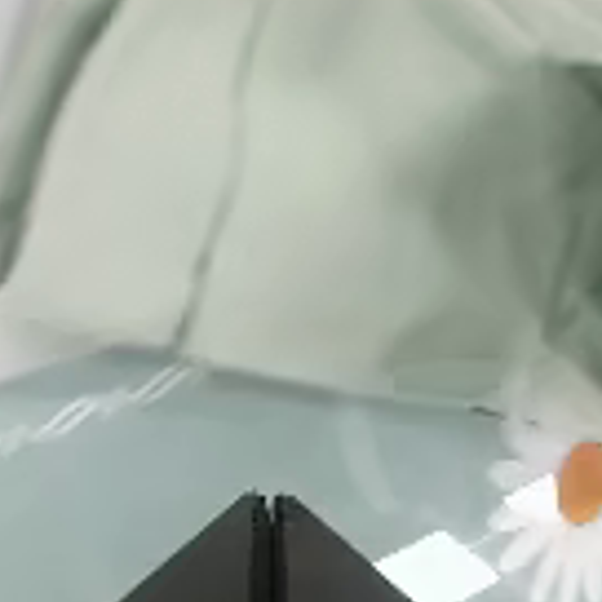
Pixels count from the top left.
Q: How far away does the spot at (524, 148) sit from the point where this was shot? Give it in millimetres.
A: 427 millimetres
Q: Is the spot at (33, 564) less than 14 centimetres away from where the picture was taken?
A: no
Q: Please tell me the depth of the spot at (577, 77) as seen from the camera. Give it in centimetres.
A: 44.0 centimetres
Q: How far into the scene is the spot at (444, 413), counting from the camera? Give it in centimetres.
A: 41.8 centimetres
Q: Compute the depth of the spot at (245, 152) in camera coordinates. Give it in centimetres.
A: 35.5 centimetres
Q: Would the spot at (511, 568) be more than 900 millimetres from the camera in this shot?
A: no
